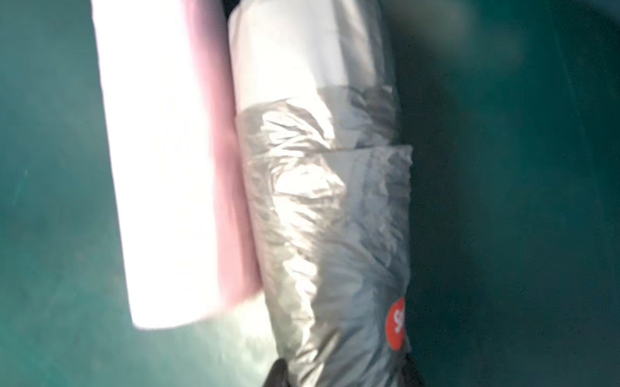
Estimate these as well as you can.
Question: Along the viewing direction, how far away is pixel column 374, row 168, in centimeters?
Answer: 7.9 cm.

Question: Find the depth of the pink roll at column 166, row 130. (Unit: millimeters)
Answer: 97 mm.

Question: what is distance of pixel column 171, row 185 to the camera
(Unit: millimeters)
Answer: 96 mm.

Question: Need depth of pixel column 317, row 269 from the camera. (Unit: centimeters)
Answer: 7.8 cm.

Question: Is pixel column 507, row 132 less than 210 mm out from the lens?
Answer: Yes.

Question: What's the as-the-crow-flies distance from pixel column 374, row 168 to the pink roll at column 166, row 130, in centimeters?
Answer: 5.7 cm.

